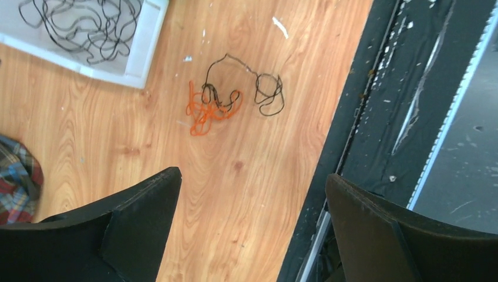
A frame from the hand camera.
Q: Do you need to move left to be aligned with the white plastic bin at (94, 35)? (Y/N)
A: Y
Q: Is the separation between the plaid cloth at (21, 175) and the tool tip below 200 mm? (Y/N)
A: N
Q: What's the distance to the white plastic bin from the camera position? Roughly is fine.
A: 349 mm
